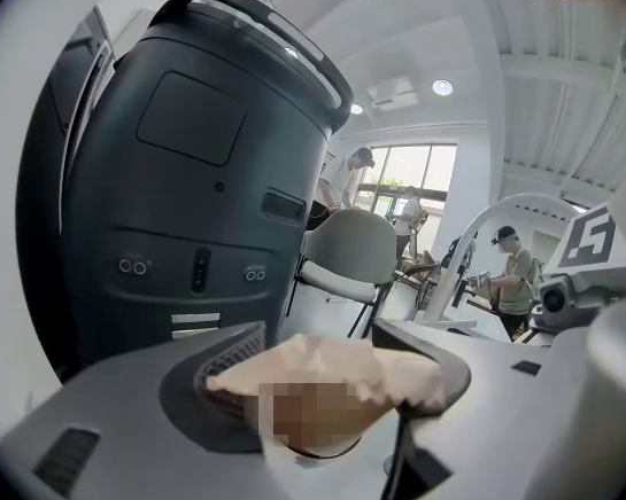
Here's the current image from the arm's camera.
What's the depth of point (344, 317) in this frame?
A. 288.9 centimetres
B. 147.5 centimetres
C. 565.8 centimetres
B. 147.5 centimetres

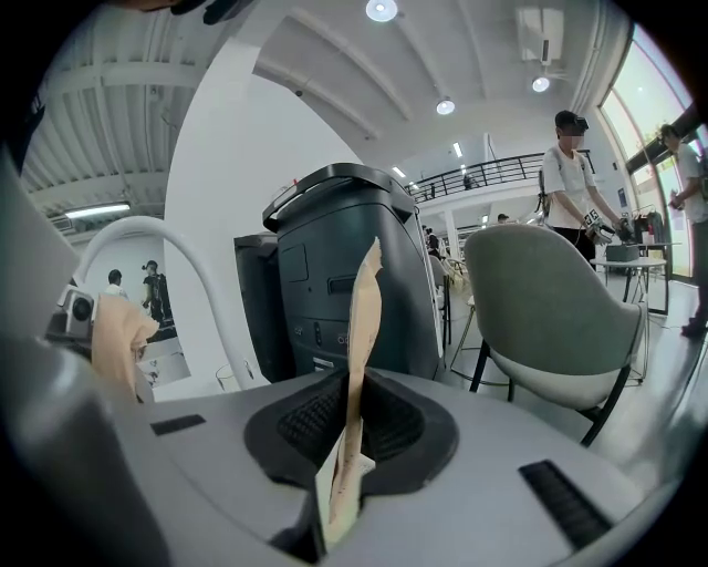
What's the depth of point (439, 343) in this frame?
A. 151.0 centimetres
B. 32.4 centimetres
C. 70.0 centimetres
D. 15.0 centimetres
C. 70.0 centimetres

